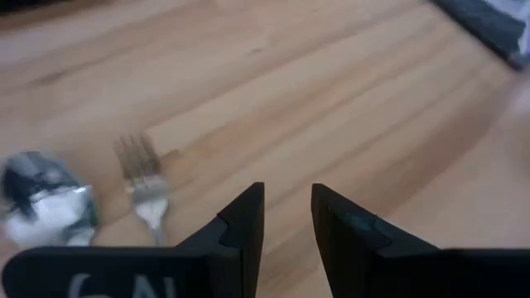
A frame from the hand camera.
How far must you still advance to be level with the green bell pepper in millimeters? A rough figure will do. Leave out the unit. not found
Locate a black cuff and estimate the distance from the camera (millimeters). not in frame
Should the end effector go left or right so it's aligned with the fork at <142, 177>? left
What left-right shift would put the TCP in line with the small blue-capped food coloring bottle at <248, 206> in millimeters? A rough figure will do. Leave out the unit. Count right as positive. not visible
